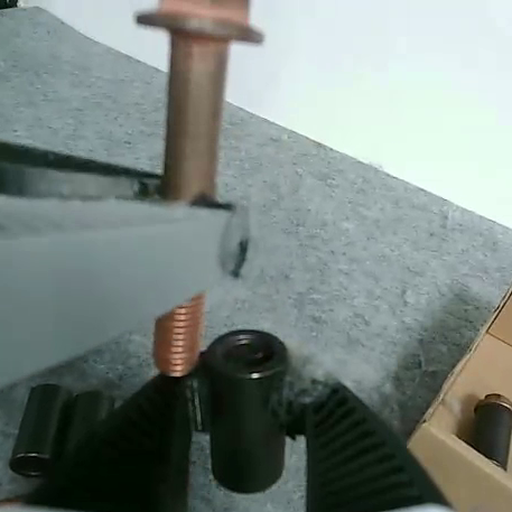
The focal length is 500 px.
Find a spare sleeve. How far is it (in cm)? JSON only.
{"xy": [40, 428], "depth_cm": 20.4}
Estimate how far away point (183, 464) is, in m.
0.10
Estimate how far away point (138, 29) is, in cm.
57.9
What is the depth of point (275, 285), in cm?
32.3
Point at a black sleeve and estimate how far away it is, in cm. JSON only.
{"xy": [243, 409], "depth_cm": 10.7}
